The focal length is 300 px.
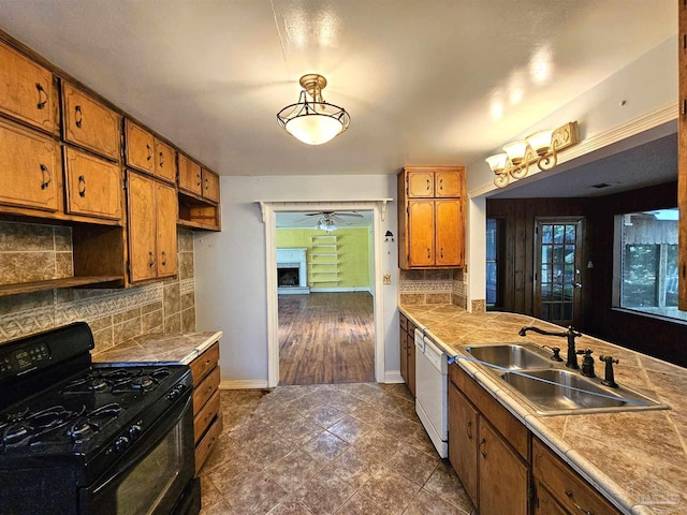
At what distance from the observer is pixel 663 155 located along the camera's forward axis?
8.68 ft

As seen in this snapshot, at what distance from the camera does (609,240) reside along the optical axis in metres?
4.49

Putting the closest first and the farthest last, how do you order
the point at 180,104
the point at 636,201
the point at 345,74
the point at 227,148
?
1. the point at 345,74
2. the point at 180,104
3. the point at 227,148
4. the point at 636,201

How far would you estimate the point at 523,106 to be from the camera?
182 centimetres

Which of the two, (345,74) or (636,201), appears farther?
(636,201)

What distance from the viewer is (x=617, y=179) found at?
3.55 m

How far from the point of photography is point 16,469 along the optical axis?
1028 millimetres

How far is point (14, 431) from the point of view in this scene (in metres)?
1.12

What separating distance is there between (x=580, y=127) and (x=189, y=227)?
3130 millimetres

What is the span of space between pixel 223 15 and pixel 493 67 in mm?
1181

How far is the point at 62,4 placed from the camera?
1.03 m

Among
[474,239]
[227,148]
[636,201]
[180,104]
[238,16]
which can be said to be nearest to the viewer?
[238,16]

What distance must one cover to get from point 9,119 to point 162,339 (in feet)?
5.35

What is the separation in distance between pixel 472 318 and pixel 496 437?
1.48 m

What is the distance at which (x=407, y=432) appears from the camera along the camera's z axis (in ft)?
8.30

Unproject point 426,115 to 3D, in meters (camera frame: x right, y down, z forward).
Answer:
(0.53, -0.90, 1.91)

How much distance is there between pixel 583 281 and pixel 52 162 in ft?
20.2

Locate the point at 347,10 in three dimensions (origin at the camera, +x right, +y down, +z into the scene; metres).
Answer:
(0.01, -0.87, 1.06)

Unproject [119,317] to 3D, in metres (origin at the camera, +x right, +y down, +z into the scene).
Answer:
(-1.69, 0.45, 2.27)

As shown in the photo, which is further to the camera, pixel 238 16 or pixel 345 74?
pixel 345 74

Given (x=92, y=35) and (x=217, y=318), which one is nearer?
(x=92, y=35)

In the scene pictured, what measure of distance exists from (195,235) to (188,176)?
0.91 meters

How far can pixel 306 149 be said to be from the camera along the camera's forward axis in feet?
8.29
